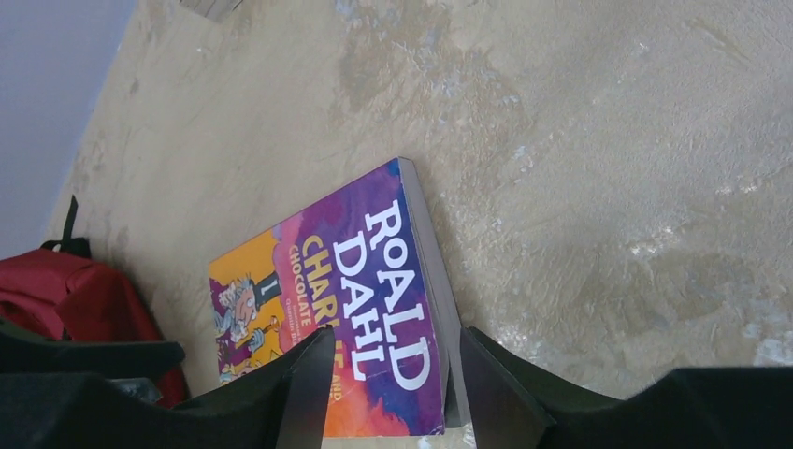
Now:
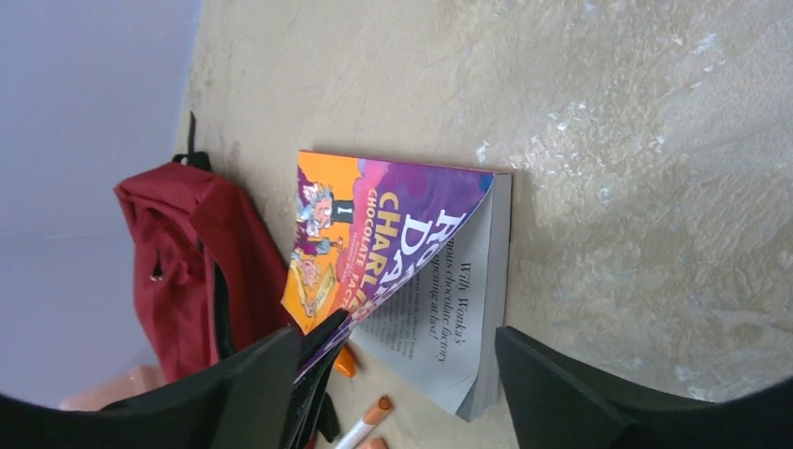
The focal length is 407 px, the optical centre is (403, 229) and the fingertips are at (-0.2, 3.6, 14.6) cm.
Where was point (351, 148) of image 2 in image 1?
[249, 232]
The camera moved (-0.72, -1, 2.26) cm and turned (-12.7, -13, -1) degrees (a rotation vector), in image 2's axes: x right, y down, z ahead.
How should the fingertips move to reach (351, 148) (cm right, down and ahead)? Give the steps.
Same point in image 1: (249, 232)
Lens distortion: small
Without the rotation = (249, 232) rotated by (12.7, 13, 1) degrees = (347, 141)
Disparity in y = 141 - 148 = -7 px, too small to triangulate
Depth by eye: about 29.2 cm
Right of the camera = (x - centre x) * depth / focal length = (351 - 403) * 29.2 / 407 = -3.7 cm
Down from the camera = (y - centre y) * depth / focal length = (148 - 229) * 29.2 / 407 = -5.8 cm
From the fingertips = (right, down, depth) - fingertips = (-3.7, -5.8, 29.2) - (-0.2, 3.6, 14.6) = (-3.5, -9.4, 14.6) cm
Between the fingers? no
